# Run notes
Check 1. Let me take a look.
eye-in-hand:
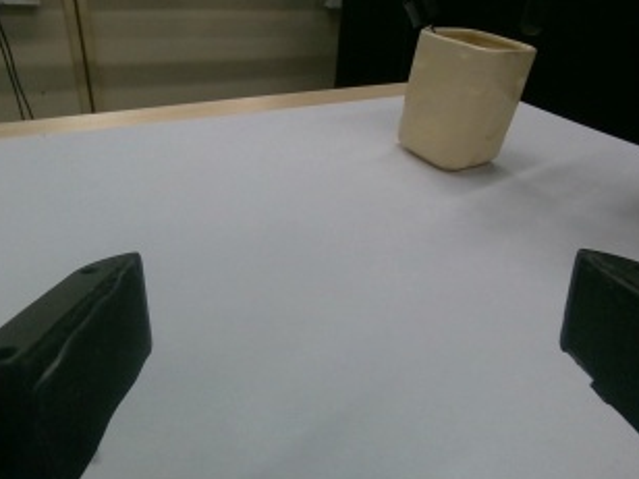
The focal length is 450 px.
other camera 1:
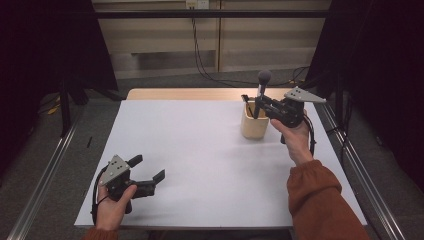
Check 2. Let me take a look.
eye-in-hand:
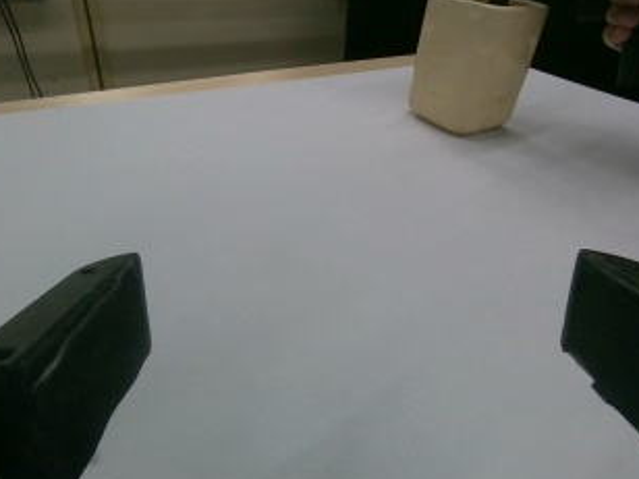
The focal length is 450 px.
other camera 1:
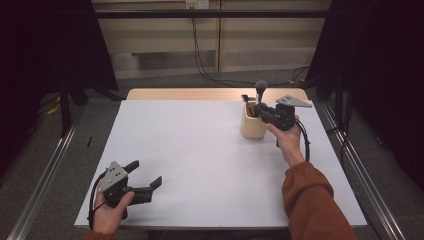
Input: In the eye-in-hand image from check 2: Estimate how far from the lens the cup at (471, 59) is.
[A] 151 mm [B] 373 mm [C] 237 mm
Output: [B]
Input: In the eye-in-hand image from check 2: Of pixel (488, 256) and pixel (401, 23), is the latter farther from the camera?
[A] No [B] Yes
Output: [B]
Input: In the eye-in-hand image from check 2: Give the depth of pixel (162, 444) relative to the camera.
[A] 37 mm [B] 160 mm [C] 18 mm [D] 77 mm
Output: [B]
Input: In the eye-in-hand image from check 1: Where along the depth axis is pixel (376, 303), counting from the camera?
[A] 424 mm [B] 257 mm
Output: [B]
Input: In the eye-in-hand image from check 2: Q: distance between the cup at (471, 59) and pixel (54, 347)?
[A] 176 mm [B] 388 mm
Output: [B]
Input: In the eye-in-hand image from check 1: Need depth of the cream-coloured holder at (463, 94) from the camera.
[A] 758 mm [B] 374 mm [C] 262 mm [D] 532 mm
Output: [B]
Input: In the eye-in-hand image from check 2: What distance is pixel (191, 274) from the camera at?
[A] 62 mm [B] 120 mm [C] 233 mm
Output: [C]
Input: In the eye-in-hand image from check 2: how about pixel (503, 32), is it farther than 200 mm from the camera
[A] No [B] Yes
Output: [B]
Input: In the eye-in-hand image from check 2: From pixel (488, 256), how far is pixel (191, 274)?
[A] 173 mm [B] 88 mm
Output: [A]
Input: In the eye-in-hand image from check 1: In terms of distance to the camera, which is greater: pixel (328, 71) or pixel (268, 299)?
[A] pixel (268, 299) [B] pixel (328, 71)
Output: [B]
